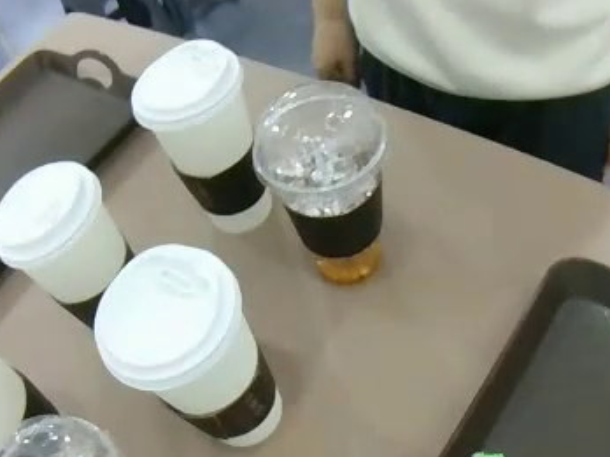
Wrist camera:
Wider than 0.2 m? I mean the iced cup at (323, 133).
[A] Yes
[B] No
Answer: B
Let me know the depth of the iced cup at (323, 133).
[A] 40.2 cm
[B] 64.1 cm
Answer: A
